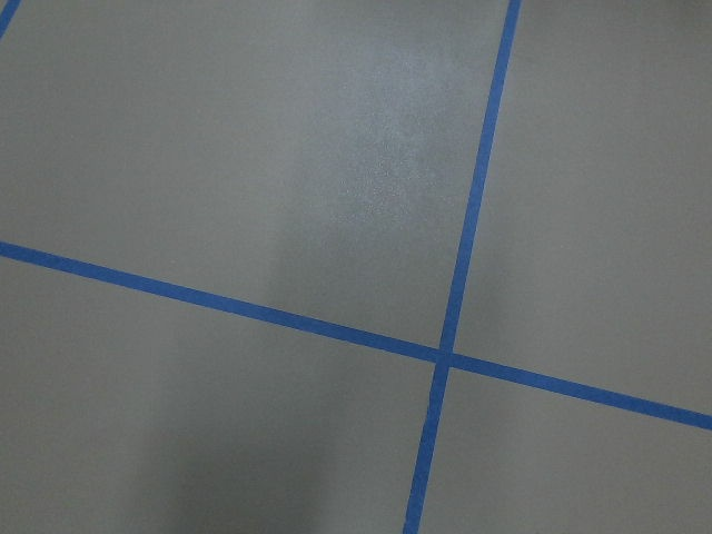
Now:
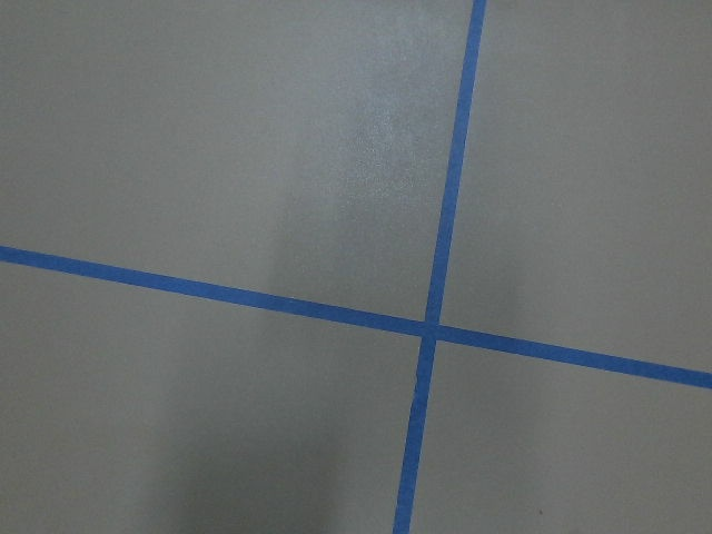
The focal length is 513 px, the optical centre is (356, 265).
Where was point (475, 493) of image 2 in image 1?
[478, 513]
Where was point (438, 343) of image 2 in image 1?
[451, 370]
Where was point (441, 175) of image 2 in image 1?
[460, 212]
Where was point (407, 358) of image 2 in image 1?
[421, 383]
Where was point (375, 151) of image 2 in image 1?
[400, 187]
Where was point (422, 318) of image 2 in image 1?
[436, 345]
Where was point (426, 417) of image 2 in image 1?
[436, 439]
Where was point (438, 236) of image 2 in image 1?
[455, 269]
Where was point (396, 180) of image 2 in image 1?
[419, 215]
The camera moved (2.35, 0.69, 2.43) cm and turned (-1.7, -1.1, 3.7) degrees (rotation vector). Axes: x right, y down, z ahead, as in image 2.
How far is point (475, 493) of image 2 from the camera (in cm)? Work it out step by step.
Match in image 1: (478, 513)
Lens distortion: small
Corrected for the turn = (478, 513) rotated by (1.7, 1.1, -3.7) degrees = (502, 487)
Shift in x = 502 − 475 = 27 px
Pixels from centre = 502 − 356 = 146 px
Depth = (focal length × move right − pixels from centre × move ahead) / shift = (513 × 2.35 − 146 × 2.43) / 27 = (1205.55 − 354.78) / 27 = 850.77 / 27 = 31.5 cm
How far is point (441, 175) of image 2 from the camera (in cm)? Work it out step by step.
Match in image 1: (460, 212)
Lens distortion: small
Corrected for the turn = (460, 212) rotated by (1.7, 1.1, -3.7) degrees = (467, 189)
Shift in x = 467 − 441 = 26 px
Pixels from centre = 467 − 356 = 111 px
Depth = (focal length × move right − pixels from centre × move ahead) / shift = (513 × 2.35 − 111 × 2.43) / 26 = (1205.55 − 269.73) / 26 = 935.82 / 26 = 36.0 cm
